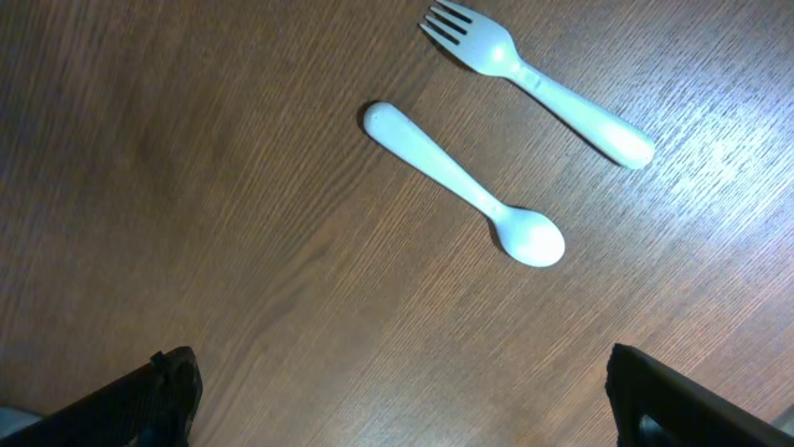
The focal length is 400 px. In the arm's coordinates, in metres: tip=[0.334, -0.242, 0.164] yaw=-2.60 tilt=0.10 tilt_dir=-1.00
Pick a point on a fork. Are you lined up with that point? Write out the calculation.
Fork: pixel (478, 41)
Spot straight below the gripper: (395, 188)
Gap right in the picture ≈ 0.044 m
Gap up in the picture ≈ 0.085 m
Picture right, in the arm's axes = (cos(yaw), sin(yaw)) = (cos(-2.60), sin(-2.60)) = (-0.857, -0.516)
Picture up, in the arm's axes = (-sin(yaw), cos(yaw)) = (0.516, -0.857)
Move = gap right * picture right + gap up * picture up = 0.044 * (-0.857, -0.516) + 0.085 * (0.516, -0.857) = (0.006, -0.096) m
New position = tip + move = (0.334, -0.242) + (0.006, -0.096) = (0.340, -0.338) m
Distance to move = sqrt(0.006^2 + (-0.096)^2) = 0.096 m
Lined up (within 0.02 m)? 0.096 >= 0.02, so no
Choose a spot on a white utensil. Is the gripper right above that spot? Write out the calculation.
White utensil: pixel (530, 236)
Spot straight below the gripper: (395, 188)
Gap right in the picture ≈ 0.087 m
Gap up in the picture ≈ -0.029 m
Picture right, in the arm's axes = (cos(yaw), sin(yaw)) = (cos(-2.60), sin(-2.60)) = (-0.857, -0.516)
Picture up, in the arm's axes = (-sin(yaw), cos(yaw)) = (0.516, -0.857)
Move = gap right * picture right + gap up * picture up = 0.087 * (-0.857, -0.516) + (-0.029) * (0.516, -0.857) = (-0.090, -0.020) m
New position = tip + move = (0.334, -0.242) + (-0.090, -0.020) = (0.244, -0.262) m
Distance to move = sqrt((-0.090)^2 + (-0.020)^2) = 0.092 m
Lined up (within 0.02 m)? 0.092 >= 0.02, so no
